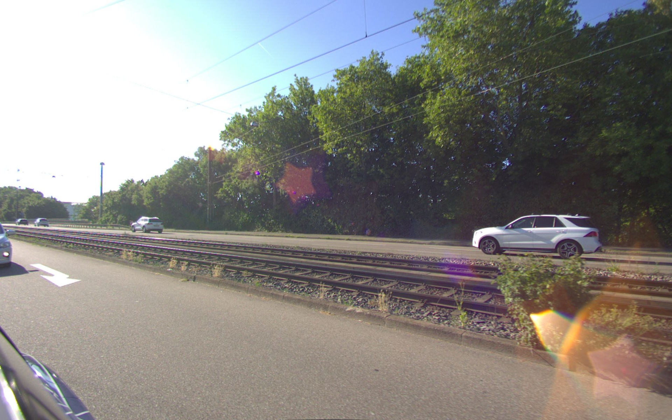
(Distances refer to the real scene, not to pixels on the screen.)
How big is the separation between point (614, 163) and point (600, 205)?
3.46 m

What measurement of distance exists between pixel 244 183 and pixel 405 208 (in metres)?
20.8

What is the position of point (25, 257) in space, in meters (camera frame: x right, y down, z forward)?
(-11.94, 1.84, 13.65)

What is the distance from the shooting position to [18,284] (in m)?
7.97

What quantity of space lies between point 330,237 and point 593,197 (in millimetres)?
17954

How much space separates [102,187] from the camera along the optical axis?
69685mm

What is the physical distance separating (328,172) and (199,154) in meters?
28.0

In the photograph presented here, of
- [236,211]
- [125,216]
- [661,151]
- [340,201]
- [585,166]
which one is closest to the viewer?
[661,151]

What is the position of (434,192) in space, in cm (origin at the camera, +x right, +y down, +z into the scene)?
(808, -125, 2727)

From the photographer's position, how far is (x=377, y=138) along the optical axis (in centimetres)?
3022

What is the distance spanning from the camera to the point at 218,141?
36.8m

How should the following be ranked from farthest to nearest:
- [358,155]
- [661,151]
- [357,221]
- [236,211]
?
[236,211]
[357,221]
[358,155]
[661,151]

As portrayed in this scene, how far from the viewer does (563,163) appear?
2170 cm

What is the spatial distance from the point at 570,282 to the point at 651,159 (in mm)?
14239

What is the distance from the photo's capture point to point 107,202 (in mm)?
66540

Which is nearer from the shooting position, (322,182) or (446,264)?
(446,264)

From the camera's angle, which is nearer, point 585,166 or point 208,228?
point 585,166

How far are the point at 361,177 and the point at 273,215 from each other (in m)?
12.5

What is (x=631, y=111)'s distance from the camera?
19688 millimetres

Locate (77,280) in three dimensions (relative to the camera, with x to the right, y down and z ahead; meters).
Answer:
(-6.05, 1.65, 8.33)

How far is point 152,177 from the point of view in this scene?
63.2 meters

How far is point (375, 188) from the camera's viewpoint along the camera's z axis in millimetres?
29452

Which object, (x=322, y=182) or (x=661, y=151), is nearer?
(x=661, y=151)
